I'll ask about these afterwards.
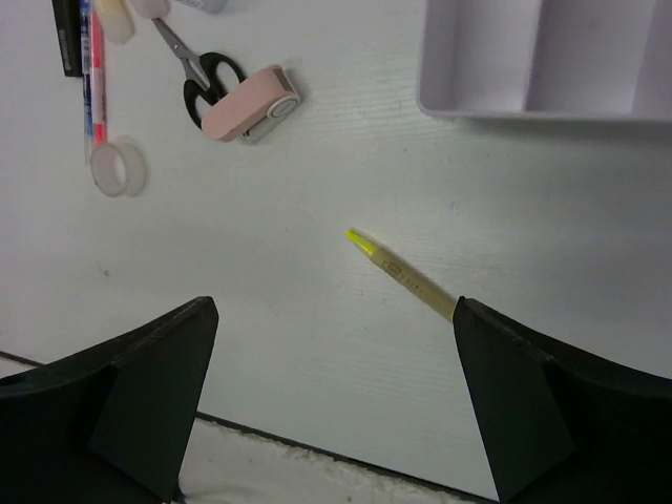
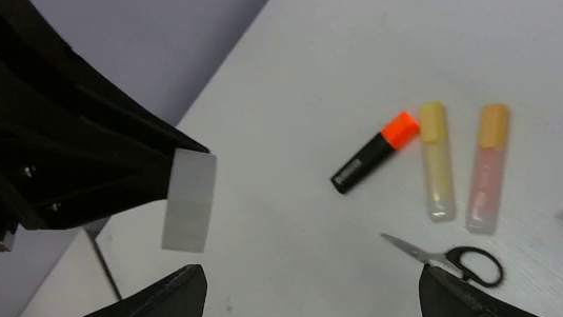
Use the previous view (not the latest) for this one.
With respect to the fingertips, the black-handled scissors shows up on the left side of the frame.
